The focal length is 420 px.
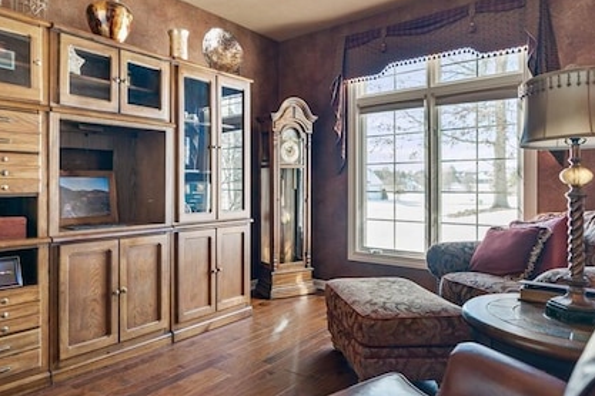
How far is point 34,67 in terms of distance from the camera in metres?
2.17

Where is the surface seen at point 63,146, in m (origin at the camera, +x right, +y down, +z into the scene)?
(-1.63, -0.36, 2.75)

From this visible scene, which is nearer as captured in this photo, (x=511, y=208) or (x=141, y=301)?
(x=141, y=301)

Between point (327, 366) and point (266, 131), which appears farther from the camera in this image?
point (266, 131)

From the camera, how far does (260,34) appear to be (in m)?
4.65

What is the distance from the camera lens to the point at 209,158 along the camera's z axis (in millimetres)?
3361

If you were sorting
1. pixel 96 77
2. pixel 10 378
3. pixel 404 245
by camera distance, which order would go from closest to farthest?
pixel 10 378 < pixel 96 77 < pixel 404 245

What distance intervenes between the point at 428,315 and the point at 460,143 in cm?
208

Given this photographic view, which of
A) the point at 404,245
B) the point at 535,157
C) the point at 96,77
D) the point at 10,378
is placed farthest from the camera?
the point at 404,245

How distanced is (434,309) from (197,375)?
1399mm

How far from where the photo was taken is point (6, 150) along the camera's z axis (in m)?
2.06

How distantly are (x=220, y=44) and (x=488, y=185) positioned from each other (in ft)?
8.54

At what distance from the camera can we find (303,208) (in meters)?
4.49

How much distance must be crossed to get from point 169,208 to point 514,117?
2.89 m

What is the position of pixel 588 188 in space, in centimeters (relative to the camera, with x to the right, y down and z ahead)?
(210, -8, 335)

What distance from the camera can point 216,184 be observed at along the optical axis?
11.1ft

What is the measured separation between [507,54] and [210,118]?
2.49 meters

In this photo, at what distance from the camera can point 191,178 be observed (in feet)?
10.6

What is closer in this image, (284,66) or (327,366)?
(327,366)

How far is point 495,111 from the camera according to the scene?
3760mm

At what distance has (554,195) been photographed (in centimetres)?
347

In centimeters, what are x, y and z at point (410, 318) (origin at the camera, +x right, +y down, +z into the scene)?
(57, 62, 232)

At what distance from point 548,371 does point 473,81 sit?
2855 mm
